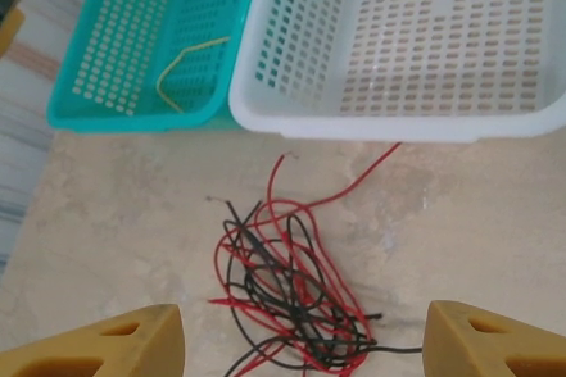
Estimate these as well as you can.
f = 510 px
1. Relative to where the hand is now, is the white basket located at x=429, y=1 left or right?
Right, judging by the image.
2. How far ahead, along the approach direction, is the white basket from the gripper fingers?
That'd be 16.0 inches.
